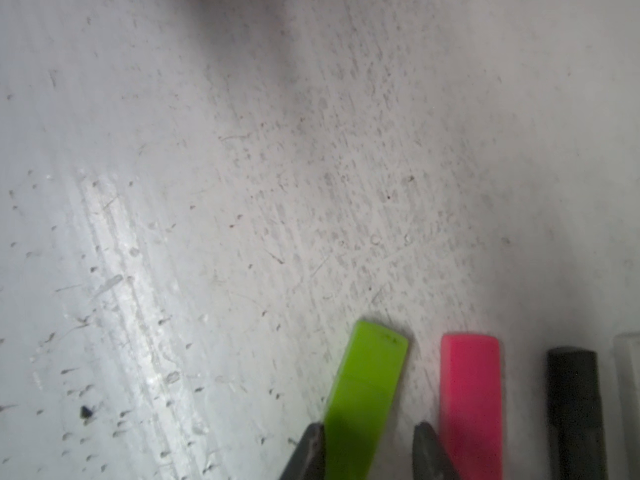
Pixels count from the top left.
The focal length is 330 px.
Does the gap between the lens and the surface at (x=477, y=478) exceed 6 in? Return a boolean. false
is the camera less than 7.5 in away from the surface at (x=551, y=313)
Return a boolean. true
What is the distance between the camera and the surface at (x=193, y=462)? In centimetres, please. 10.7
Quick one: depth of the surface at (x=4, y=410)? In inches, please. 4.3
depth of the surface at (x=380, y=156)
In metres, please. 0.119
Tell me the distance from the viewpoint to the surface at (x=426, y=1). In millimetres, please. 127
